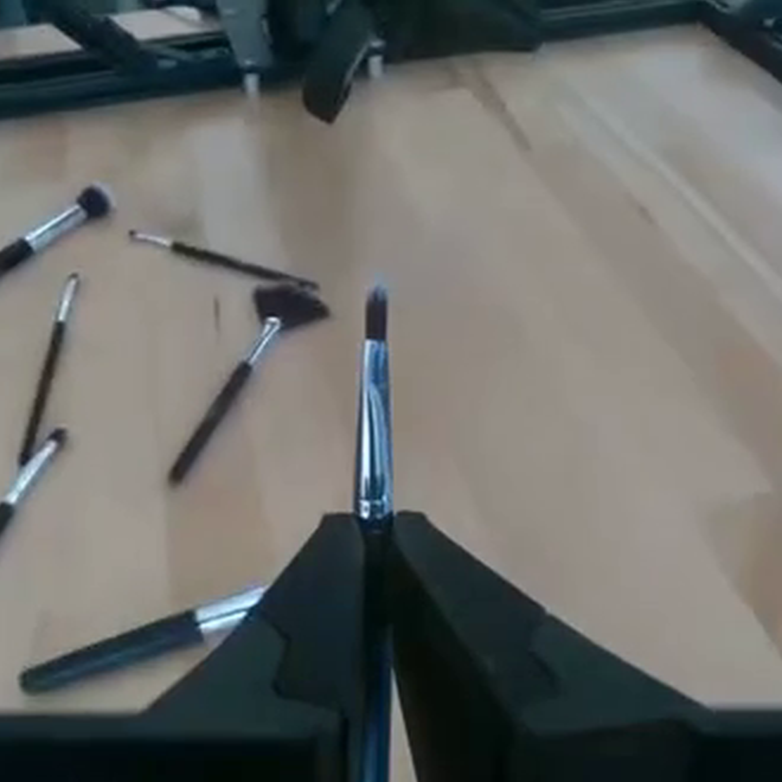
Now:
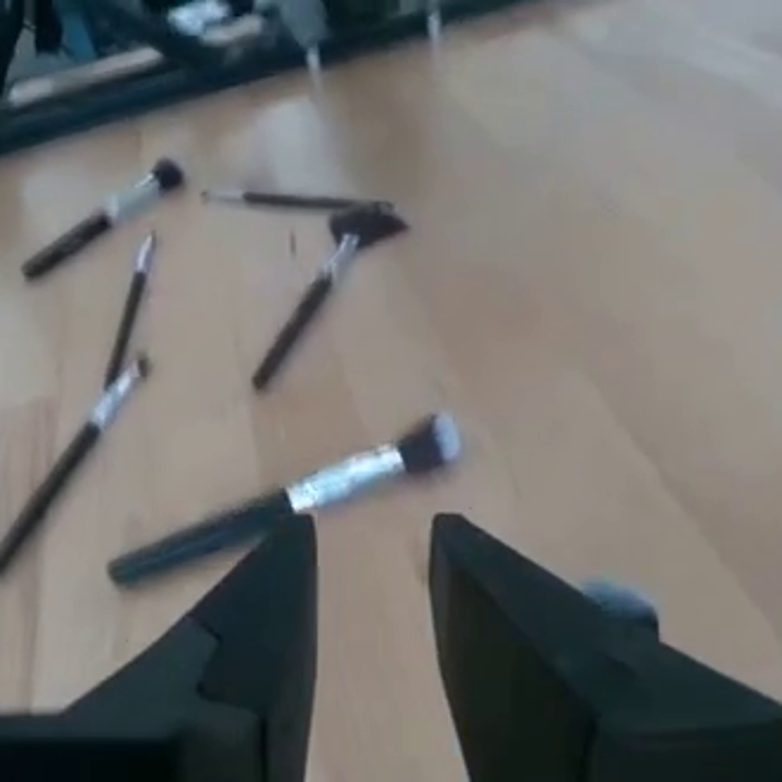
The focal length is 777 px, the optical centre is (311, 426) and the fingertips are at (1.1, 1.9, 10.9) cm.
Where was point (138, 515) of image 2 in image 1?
[50, 617]
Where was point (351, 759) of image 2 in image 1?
out of view
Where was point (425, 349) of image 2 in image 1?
[336, 463]
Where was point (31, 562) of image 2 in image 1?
out of view
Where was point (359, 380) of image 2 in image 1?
[271, 489]
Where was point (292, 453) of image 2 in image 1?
[202, 568]
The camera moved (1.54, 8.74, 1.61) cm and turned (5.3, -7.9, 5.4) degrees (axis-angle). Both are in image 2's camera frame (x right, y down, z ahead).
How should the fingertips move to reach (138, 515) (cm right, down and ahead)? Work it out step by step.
Same point in image 1: (50, 617)
Lens distortion: small
Without the rotation = (50, 617) rotated by (-5.3, 7.9, -5.4) degrees = (181, 706)
Parallax in y = 706 - 515 = 191 px
Pixels from centre = 706 - 426 = 280 px
Depth = (focal length * move down - pixels from centre * move ahead) / parallax = (777 * 8.74 - 280 * 1.61) / 191 = (6790.98 - 450.8) / 191 = 6340.18 / 191 = 33.2 cm
Right of the camera = (x - centre x) * depth / focal length = (138 - 311) * 33.2 / 777 = -7.4 cm
Down from the camera = (y - centre y) * depth / focal length = (515 - 426) * 33.2 / 777 = 3.8 cm
From the fingertips = (right, down, depth) - fingertips = (-7.4, 3.8, 33.2) - (1.1, 1.9, 10.9) = (-8.5, 1.9, 22.3) cm
If I closed now, would that point be between the fingertips? no
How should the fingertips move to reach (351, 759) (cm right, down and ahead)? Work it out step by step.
Same point in image 1: out of view, so can't triangulate
Depth: about 24.0 cm
Right of the camera = (x - centre x) * depth / focal length = (351 - 311) * 24.0 / 777 = 1.2 cm
Down from the camera = (y - centre y) * depth / focal length = (759 - 426) * 24.0 / 777 = 10.3 cm
From the fingertips = (right, down, depth) - fingertips = (1.2, 10.3, 24.0) - (1.1, 1.9, 10.9) = (0.1, 8.4, 13.1) cm
If I closed now, would that point be between the fingertips? no
